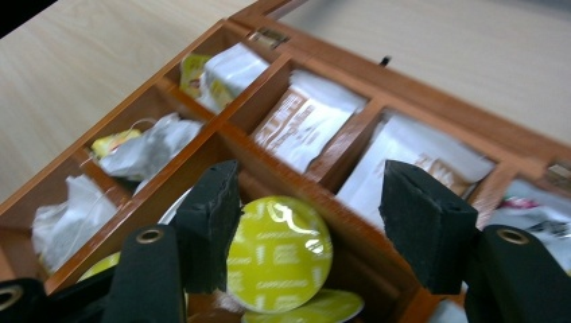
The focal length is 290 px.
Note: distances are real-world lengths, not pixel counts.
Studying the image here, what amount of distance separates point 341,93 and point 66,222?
0.174 meters

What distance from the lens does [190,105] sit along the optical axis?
0.559 feet

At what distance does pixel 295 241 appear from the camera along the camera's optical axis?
5.38 inches

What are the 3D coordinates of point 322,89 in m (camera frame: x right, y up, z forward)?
(0.022, 0.042, 0.171)

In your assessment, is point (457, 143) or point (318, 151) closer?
point (457, 143)

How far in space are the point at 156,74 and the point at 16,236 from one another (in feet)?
0.401

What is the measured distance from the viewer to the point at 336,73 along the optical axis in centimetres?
16.3

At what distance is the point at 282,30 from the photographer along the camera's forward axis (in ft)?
0.635

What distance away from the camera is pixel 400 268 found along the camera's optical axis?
11.1 centimetres

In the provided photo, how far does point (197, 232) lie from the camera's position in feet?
0.230

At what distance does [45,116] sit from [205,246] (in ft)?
0.946

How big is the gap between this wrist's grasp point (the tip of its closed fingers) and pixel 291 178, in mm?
25

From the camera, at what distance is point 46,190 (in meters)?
0.170

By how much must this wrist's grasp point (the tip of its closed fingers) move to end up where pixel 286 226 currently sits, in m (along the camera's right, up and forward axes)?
(-0.008, -0.025, 0.028)

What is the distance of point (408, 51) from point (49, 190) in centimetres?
26.3

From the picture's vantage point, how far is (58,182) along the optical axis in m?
0.172

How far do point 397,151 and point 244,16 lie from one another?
0.467ft

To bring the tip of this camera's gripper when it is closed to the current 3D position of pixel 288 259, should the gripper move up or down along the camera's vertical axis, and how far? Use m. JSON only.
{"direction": "down", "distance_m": 0.038}

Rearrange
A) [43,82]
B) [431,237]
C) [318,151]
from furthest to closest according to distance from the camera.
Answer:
[43,82]
[318,151]
[431,237]

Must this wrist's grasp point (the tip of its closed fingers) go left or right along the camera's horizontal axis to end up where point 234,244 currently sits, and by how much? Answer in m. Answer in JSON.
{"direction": "left", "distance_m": 0.033}

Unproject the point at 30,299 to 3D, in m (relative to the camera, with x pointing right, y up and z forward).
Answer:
(-0.046, -0.025, 0.053)

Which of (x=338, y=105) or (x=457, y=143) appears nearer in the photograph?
(x=457, y=143)

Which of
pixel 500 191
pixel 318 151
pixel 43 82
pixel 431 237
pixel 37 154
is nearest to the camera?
pixel 431 237

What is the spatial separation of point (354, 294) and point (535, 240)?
85 millimetres

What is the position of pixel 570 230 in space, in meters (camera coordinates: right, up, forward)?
(0.110, -0.027, 0.112)

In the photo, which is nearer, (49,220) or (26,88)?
(49,220)

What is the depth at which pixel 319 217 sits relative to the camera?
0.462ft
